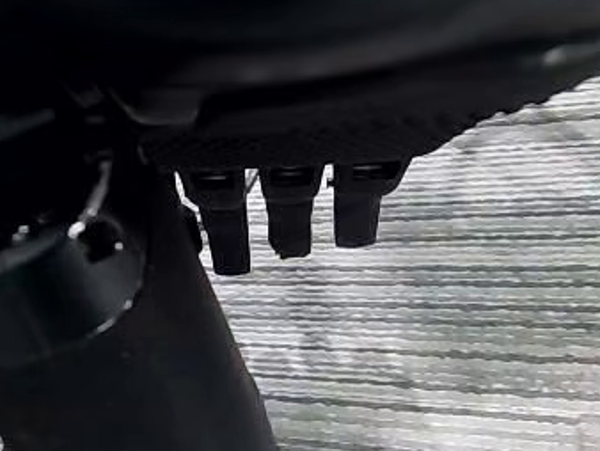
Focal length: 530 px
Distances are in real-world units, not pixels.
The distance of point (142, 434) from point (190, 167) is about 4 cm.
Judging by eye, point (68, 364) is 6 cm from the camera.
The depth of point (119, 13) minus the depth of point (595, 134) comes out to -21 cm.
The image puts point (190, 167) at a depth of 7 cm.
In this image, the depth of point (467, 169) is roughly 27 cm.
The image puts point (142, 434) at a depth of 7 cm.
